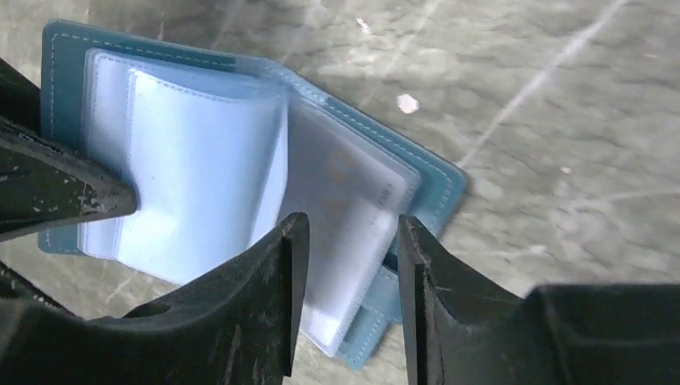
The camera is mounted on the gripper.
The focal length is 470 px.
the pale card at (349, 194) vs the spot at pixel (271, 317) closest = spot at pixel (271, 317)
the spot at pixel (601, 108) vs the spot at pixel (574, 321) closest = spot at pixel (574, 321)
the spot at pixel (405, 369) vs the spot at pixel (665, 15) closest = spot at pixel (665, 15)
the spot at pixel (350, 367) vs the spot at pixel (509, 108) closest = spot at pixel (509, 108)
